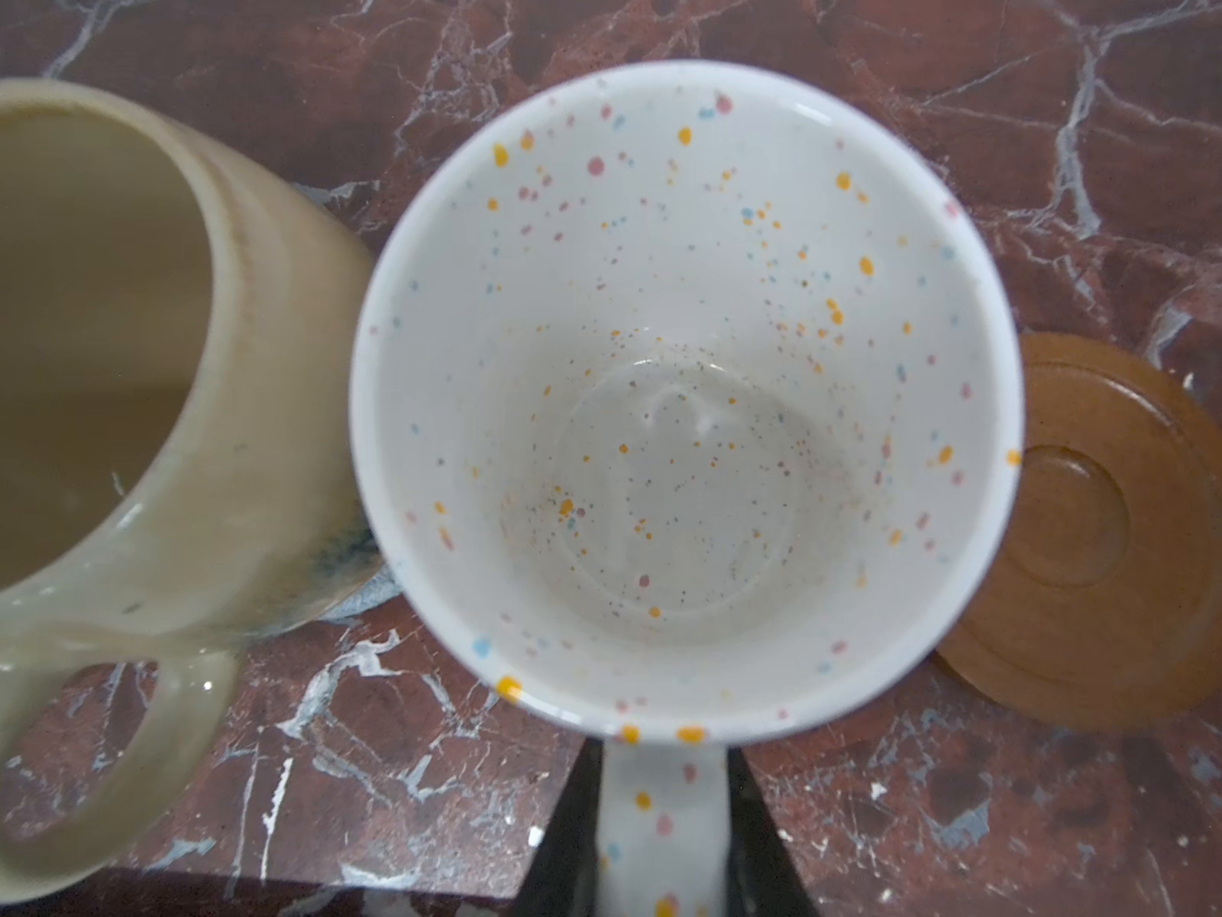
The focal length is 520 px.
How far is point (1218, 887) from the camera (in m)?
0.142
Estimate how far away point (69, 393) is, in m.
0.124
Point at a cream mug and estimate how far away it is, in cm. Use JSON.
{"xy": [150, 288], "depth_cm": 12.9}
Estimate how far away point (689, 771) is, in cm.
7.1
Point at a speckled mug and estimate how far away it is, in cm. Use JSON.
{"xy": [690, 390], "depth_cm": 14.8}
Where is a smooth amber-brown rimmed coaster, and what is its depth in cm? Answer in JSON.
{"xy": [1102, 632], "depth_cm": 14.7}
